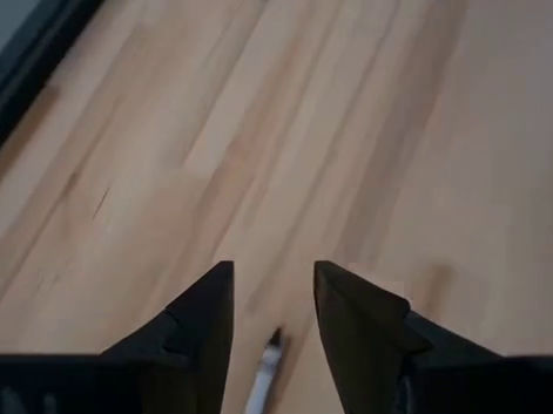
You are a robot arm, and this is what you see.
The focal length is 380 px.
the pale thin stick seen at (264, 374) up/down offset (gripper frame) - Down by 4.1 inches.
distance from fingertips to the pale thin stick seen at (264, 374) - 5.0 inches.
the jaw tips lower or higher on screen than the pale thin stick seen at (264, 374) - Higher.
